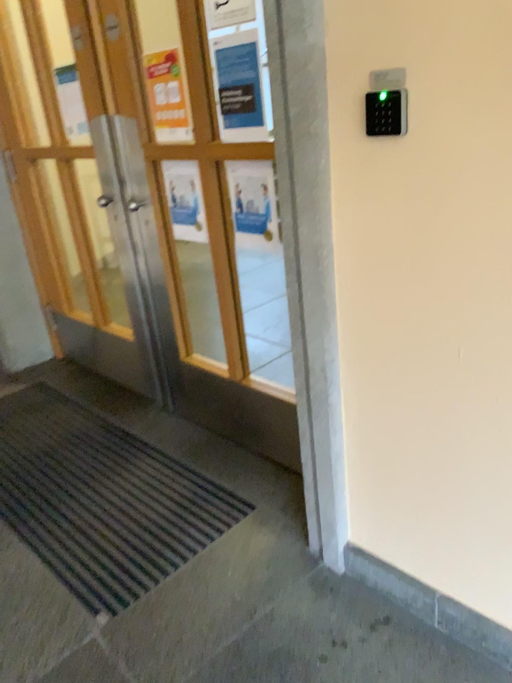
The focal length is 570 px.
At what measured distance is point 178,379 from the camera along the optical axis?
268cm

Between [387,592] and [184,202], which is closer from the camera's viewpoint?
[387,592]

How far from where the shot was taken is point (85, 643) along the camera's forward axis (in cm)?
159

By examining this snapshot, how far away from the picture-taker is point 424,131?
43.8 inches

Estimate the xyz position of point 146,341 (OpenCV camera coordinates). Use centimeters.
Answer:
(-50, 3, 263)

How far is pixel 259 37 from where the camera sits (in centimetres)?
166

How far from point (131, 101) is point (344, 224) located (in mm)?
1222

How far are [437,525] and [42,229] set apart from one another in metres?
2.61

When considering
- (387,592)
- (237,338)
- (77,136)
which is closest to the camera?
(387,592)

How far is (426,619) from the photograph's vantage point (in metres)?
1.53

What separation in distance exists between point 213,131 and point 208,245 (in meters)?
0.42

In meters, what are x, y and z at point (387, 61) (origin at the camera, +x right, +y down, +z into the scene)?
(0.26, -0.54, 1.13)

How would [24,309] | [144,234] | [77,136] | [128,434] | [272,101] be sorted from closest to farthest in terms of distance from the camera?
[272,101]
[144,234]
[128,434]
[77,136]
[24,309]

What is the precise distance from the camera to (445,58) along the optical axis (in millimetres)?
1041

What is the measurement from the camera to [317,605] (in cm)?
163

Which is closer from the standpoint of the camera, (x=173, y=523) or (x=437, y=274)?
(x=437, y=274)

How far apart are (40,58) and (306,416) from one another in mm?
2028

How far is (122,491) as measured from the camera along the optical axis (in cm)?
221

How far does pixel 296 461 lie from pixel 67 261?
6.07 ft

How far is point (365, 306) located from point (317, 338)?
18cm

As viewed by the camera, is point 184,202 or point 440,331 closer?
point 440,331

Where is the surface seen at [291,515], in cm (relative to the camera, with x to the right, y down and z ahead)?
(13, 63, 200)

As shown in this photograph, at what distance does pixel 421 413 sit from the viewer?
4.45 ft
